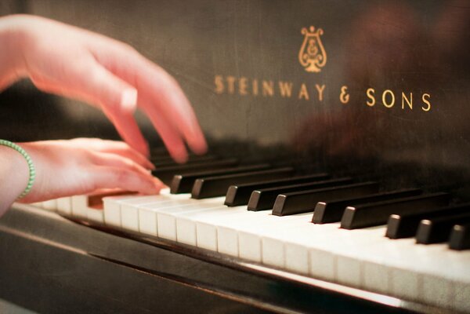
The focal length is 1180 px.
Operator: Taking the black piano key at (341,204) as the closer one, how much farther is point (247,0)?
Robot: 146 mm
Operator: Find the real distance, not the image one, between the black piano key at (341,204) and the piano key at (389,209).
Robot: 35 mm
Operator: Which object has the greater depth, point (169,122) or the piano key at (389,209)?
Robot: point (169,122)
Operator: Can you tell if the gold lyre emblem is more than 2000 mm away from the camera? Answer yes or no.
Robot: no
